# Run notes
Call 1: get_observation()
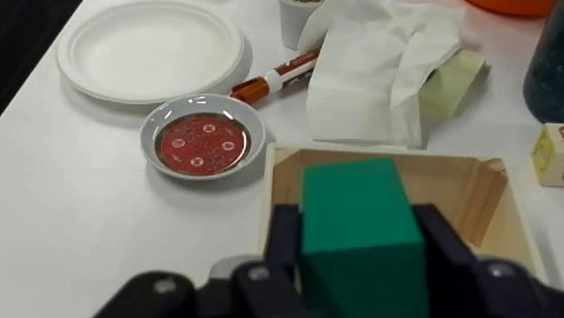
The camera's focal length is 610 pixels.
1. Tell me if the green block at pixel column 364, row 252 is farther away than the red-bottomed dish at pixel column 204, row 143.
No
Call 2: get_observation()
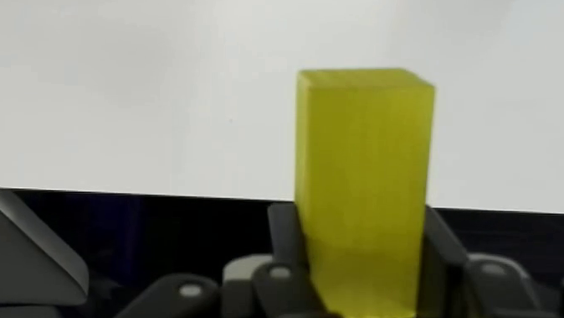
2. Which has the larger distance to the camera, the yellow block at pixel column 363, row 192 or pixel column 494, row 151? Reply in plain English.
Between the yellow block at pixel column 363, row 192 and pixel column 494, row 151, the greater distance from the camera belongs to pixel column 494, row 151.
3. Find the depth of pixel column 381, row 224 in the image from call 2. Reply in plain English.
The depth of pixel column 381, row 224 in the image from call 2 is 5.8 inches.
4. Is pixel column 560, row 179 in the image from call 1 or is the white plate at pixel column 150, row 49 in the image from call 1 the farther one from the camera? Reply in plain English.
Looking at pixel column 560, row 179 in the image from call 1 and the white plate at pixel column 150, row 49 in the image from call 1, the one further back is the white plate at pixel column 150, row 49 in the image from call 1.
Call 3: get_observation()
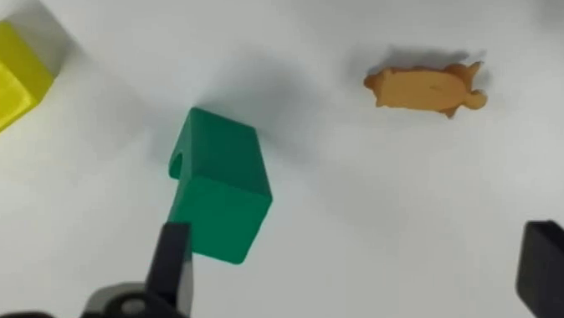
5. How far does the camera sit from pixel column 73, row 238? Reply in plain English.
From the viewpoint of this photo, pixel column 73, row 238 is 10.7 inches away.
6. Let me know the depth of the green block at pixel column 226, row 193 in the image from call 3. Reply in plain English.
By my estimate, the green block at pixel column 226, row 193 in the image from call 3 is 8.0 inches from the camera.
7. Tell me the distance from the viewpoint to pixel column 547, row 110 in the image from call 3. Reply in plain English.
Seen from the camera, pixel column 547, row 110 in the image from call 3 lies at a depth of 10.9 inches.
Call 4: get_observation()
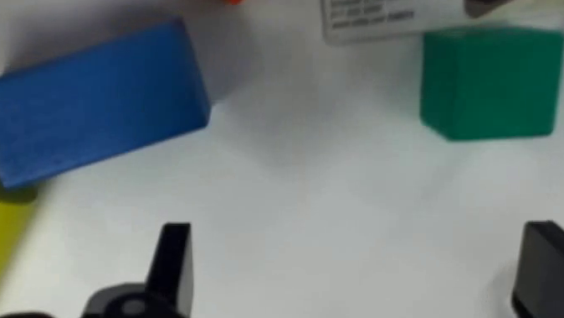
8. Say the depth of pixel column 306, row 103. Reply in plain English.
Measured from the camera, pixel column 306, row 103 is 7.8 inches away.
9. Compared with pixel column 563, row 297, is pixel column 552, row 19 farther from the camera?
Yes
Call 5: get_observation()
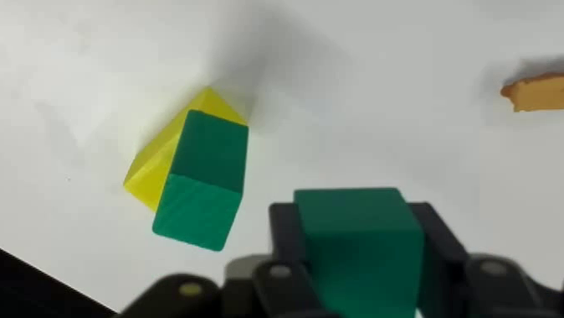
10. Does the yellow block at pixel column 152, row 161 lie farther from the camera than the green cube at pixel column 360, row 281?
Yes
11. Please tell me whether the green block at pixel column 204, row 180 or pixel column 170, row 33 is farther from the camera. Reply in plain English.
Between pixel column 170, row 33 and the green block at pixel column 204, row 180, the one that lies farther from the camera is pixel column 170, row 33.
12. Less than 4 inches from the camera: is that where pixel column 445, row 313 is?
No
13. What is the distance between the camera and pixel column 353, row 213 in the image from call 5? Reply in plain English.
Pixel column 353, row 213 in the image from call 5 has a depth from the camera of 6.2 inches.
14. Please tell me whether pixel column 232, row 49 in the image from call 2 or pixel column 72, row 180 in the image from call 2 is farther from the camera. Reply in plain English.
Of pixel column 232, row 49 in the image from call 2 and pixel column 72, row 180 in the image from call 2, the camera is farther from pixel column 72, row 180 in the image from call 2.
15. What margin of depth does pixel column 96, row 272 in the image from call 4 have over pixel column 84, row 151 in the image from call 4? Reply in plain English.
With pixel column 84, row 151 in the image from call 4 set to zero depth, pixel column 96, row 272 in the image from call 4 sits at 1.7 inches.
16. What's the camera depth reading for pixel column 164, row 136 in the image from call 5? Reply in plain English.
The z-distance from the camera to pixel column 164, row 136 in the image from call 5 is 12.0 inches.
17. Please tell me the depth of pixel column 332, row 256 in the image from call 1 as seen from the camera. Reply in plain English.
The depth at pixel column 332, row 256 in the image from call 1 is 5.7 inches.
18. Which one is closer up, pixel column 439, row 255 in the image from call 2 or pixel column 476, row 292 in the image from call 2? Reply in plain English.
Out of pixel column 439, row 255 in the image from call 2 and pixel column 476, row 292 in the image from call 2, closest to the camera is pixel column 476, row 292 in the image from call 2.
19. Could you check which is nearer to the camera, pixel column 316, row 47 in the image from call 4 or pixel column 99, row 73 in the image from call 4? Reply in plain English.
Pixel column 316, row 47 in the image from call 4 and pixel column 99, row 73 in the image from call 4 differ in depth, and the closer of them is pixel column 99, row 73 in the image from call 4.
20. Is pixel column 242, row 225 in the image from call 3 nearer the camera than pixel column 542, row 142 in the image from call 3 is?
Yes
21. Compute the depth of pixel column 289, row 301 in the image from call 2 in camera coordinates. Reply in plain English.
The picture puts pixel column 289, row 301 in the image from call 2 at a depth of 4.5 inches.
